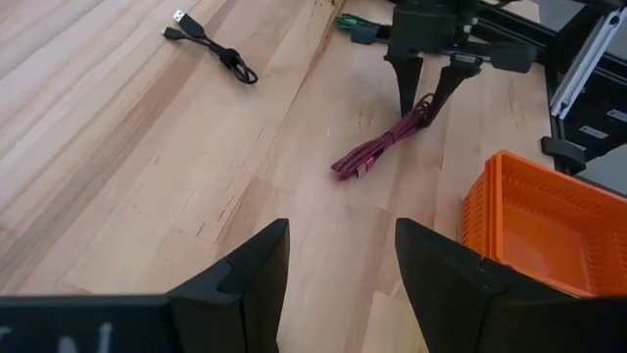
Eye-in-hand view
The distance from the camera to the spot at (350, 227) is 30.1 cm.
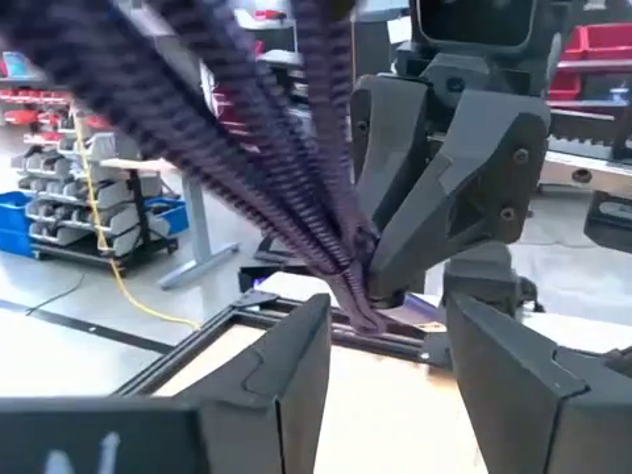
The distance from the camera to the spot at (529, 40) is 15.6 cm.
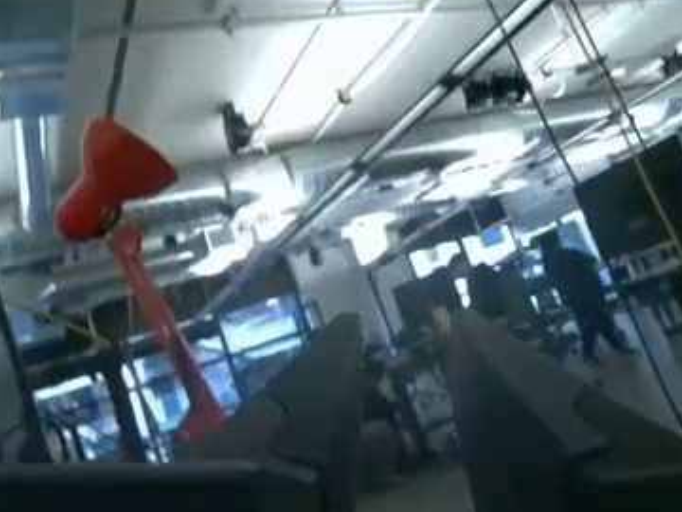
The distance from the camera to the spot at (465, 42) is 427.4 cm.
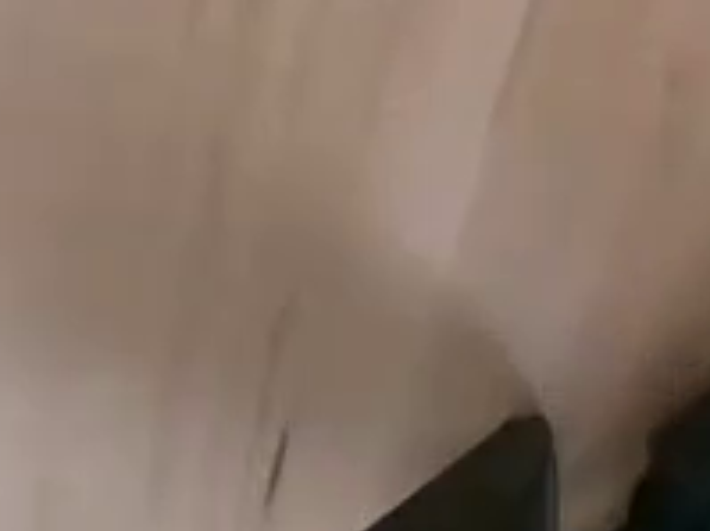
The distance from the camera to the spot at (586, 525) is 10.9 cm.
